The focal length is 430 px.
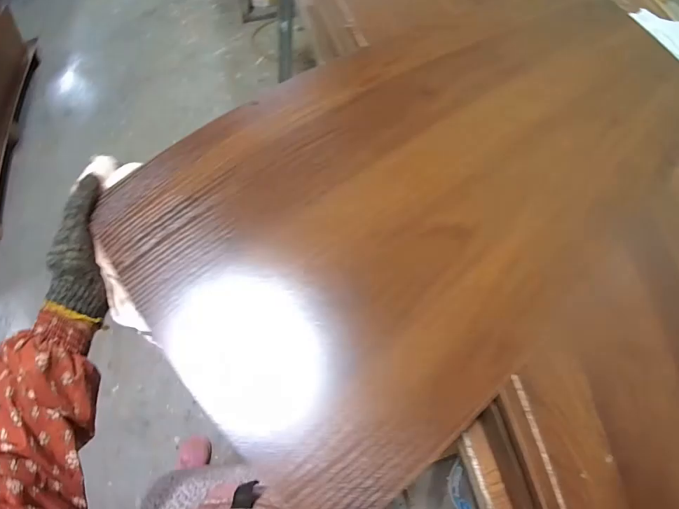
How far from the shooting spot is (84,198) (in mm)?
334

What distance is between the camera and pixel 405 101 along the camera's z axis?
0.430 m

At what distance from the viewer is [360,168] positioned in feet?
1.276

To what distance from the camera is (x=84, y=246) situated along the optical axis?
32.9 centimetres

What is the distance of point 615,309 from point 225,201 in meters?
0.380

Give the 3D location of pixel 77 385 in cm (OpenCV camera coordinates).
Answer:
(-22.0, 10.1, 29.6)

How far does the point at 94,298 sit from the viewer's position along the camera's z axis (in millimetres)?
336

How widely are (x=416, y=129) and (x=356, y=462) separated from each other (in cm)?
30.9

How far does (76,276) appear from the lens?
32.1cm

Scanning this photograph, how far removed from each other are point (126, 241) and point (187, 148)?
10.6 cm

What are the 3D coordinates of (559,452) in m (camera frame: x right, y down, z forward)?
(0.186, 0.171, 0.307)

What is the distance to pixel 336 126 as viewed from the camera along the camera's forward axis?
16.25 inches

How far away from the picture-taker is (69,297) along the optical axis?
31.7cm

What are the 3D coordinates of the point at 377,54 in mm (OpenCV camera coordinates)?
(39, -237, 470)

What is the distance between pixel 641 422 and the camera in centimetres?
32.2
